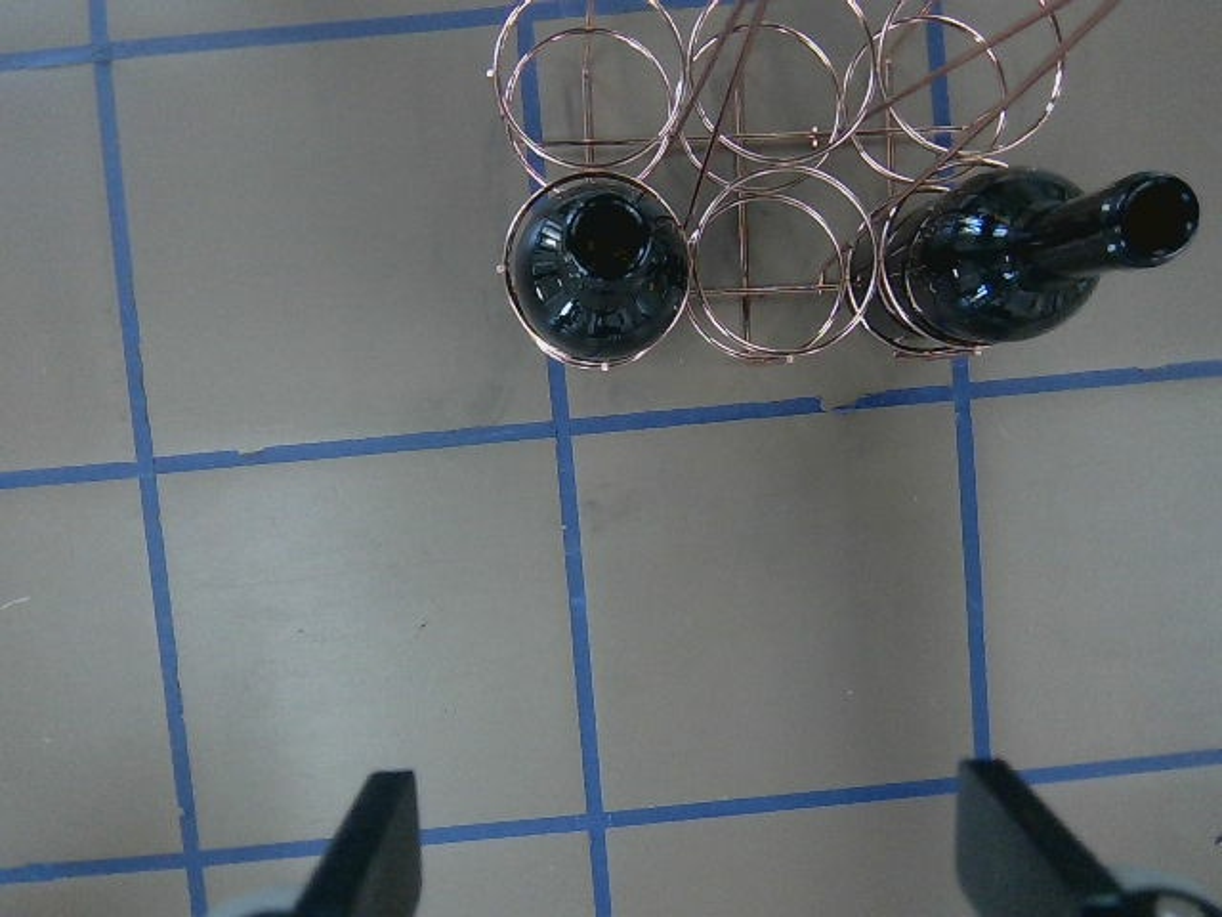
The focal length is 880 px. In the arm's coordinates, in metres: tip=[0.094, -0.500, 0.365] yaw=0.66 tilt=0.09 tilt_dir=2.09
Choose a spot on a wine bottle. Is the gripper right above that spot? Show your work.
Wine bottle: at (1003, 256)
Going straight down, the gripper lands at: (631, 551)
Error right in the image ≈ 0.141 m
Error up in the image ≈ 0.133 m
Image right, in the arm's axes = (cos(yaw), sin(yaw)) = (cos(0.66), sin(0.66)) = (0.790, 0.613)
Image up, in the arm's axes = (-sin(yaw), cos(yaw)) = (-0.613, 0.790)
Move = error right × image right + error up × image up = 0.141 × (0.790, 0.613) + 0.133 × (-0.613, 0.790) = (0.030, 0.192) m
Goal = tip + move = (0.094, -0.500) + (0.030, 0.192) = (0.124, -0.308) m
Distance to move = √(0.030² + 0.192²) = 0.194 m
Lined up (within 0.02 m)? 0.194 ≥ 0.02, so no
